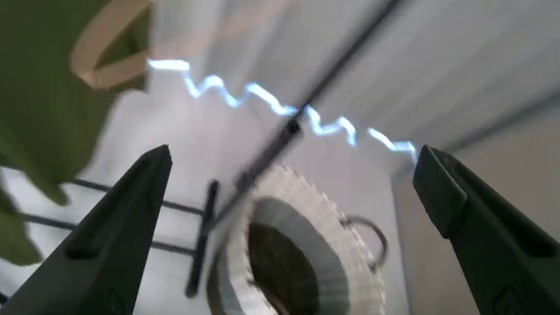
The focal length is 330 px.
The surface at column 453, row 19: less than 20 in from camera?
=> Nope.
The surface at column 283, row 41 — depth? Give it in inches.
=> 47.2 in.
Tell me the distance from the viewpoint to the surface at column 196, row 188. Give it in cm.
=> 119.6 cm.
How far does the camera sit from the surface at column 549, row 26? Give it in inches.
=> 41.2 in.
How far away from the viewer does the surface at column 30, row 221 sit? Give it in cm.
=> 94.4 cm.
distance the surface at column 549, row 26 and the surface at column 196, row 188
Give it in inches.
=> 49.4 in.
